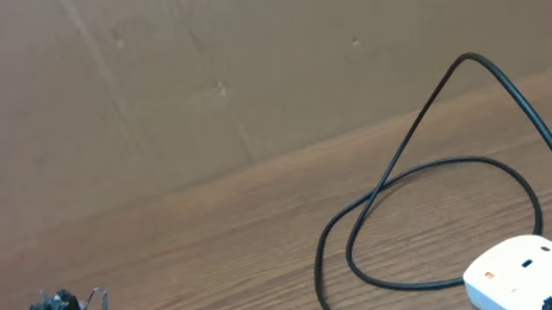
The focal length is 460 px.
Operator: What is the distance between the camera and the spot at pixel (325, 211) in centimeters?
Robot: 49.1
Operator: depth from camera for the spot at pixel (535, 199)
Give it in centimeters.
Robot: 36.3
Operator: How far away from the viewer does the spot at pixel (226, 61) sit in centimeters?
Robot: 62.1
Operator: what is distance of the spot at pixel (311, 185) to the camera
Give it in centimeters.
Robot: 55.3
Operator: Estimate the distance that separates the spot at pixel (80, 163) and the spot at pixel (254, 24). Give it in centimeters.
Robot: 33.7
